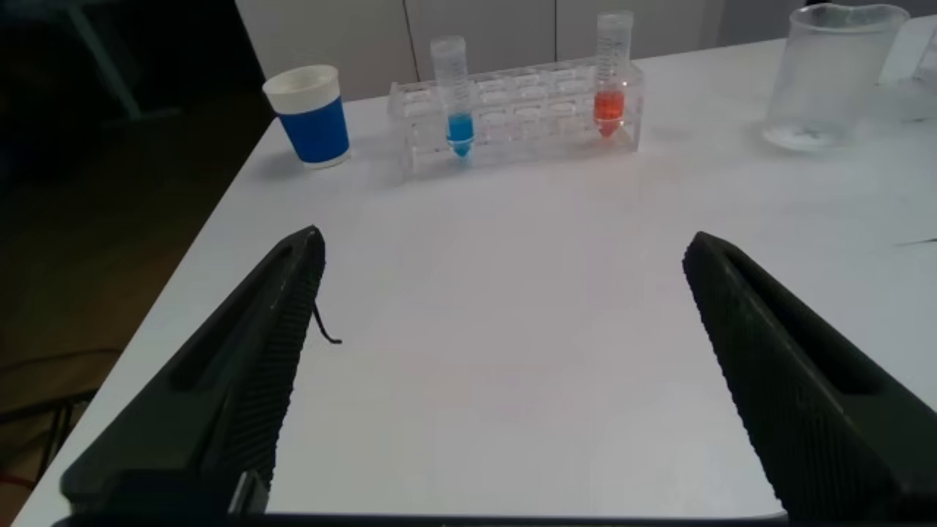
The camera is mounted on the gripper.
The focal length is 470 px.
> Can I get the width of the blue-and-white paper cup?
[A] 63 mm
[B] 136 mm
A
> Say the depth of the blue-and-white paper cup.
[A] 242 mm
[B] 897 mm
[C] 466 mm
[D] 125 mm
C
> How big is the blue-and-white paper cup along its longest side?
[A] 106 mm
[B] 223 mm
A
